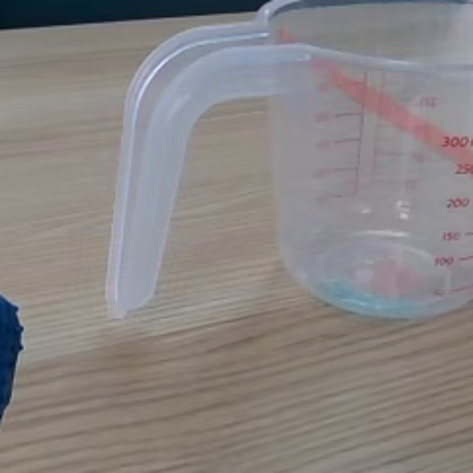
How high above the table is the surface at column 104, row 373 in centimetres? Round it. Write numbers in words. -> zero centimetres
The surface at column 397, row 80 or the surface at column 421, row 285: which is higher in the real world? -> the surface at column 397, row 80
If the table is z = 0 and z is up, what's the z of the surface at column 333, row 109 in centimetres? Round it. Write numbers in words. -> seven centimetres
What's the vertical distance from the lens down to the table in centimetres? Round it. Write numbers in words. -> fourteen centimetres
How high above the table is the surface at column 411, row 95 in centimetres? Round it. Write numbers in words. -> eight centimetres
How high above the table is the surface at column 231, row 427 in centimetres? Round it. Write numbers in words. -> zero centimetres
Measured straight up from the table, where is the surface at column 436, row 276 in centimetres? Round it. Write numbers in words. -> two centimetres
